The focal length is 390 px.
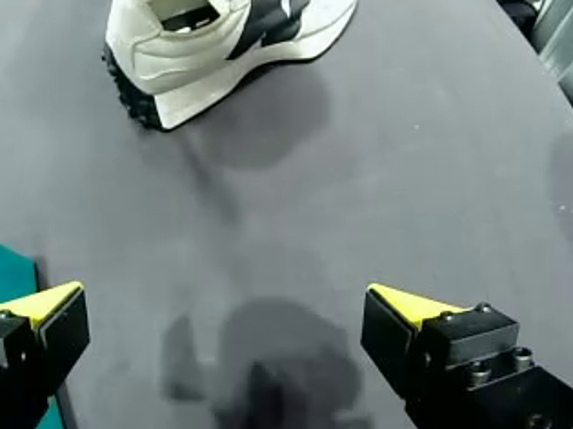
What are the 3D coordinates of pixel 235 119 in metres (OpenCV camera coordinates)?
(-0.043, -0.081, 0.318)

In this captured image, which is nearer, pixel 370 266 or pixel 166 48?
pixel 166 48

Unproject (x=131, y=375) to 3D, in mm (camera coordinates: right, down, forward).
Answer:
(-104, 118, 241)

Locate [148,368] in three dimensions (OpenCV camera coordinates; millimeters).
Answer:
(-93, 112, 245)

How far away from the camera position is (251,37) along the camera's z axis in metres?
0.282

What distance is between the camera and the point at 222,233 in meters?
0.284

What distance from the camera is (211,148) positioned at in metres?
0.306

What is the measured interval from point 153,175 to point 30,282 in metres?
0.131

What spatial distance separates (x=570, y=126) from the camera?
37.6 centimetres

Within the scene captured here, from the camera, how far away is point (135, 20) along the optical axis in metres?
0.219

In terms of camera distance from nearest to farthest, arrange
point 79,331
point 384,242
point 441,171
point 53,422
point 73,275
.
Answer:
point 79,331 < point 53,422 < point 73,275 < point 384,242 < point 441,171

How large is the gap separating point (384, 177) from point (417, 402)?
253mm

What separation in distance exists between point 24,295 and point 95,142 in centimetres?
14.3

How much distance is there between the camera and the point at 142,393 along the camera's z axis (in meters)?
0.238

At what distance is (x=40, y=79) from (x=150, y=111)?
5.50 inches

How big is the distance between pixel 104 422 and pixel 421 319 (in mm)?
245

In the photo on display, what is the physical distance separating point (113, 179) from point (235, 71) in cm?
13.8

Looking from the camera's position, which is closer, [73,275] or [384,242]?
[73,275]

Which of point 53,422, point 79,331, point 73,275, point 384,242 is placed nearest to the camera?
point 79,331

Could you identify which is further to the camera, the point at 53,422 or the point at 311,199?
the point at 311,199

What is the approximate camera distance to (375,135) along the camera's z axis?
330 mm

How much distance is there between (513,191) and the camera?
331 mm

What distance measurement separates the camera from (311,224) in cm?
29.6
